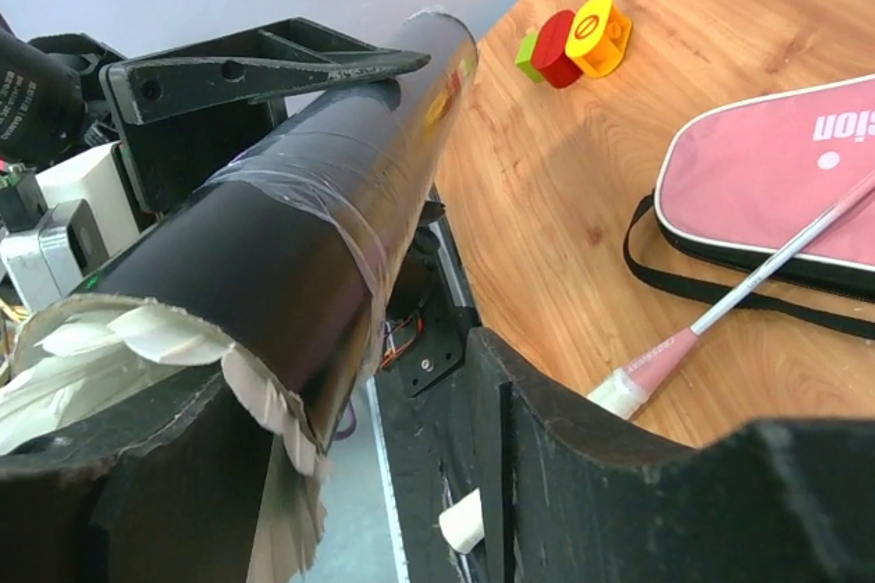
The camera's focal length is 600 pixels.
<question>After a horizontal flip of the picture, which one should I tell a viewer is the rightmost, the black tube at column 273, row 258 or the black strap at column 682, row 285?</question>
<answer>the black tube</answer>
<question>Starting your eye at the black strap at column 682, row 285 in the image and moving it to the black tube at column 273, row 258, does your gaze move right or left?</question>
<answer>left</answer>
